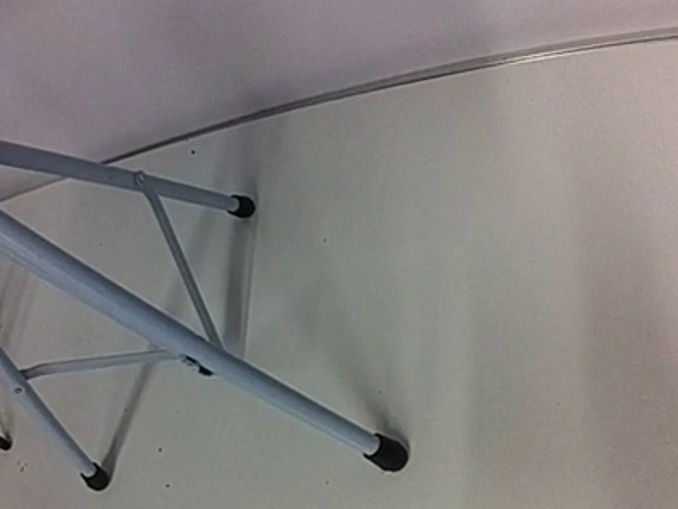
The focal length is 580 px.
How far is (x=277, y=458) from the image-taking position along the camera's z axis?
395mm

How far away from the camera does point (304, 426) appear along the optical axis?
39.9cm

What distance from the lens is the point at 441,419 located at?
14.20 inches

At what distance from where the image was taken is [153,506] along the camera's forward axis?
1.368ft

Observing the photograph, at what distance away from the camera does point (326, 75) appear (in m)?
0.56

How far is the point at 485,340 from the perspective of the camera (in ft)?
1.23

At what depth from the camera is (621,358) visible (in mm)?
330

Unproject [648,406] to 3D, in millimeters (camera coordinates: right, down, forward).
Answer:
(187, 88, 309)

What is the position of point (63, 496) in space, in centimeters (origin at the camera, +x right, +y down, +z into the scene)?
(-25.3, 21.8, 46.0)

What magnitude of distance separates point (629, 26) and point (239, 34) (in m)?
0.36

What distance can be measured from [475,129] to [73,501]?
476mm

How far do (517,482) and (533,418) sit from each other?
41mm

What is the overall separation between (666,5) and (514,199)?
23.8 centimetres

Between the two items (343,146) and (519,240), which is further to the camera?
(343,146)

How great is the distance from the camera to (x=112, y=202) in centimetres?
63.7

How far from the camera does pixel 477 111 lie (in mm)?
475

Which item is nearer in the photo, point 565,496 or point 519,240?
point 565,496

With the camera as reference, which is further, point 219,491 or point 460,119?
point 460,119

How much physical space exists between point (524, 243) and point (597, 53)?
19.9cm

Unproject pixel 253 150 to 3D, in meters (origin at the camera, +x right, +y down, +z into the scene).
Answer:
(-0.084, -0.104, 0.570)

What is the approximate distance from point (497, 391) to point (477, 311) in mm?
59

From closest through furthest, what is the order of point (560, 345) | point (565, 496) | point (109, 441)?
point (565, 496)
point (560, 345)
point (109, 441)

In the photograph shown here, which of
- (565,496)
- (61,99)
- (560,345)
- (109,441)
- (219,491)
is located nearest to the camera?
(565,496)
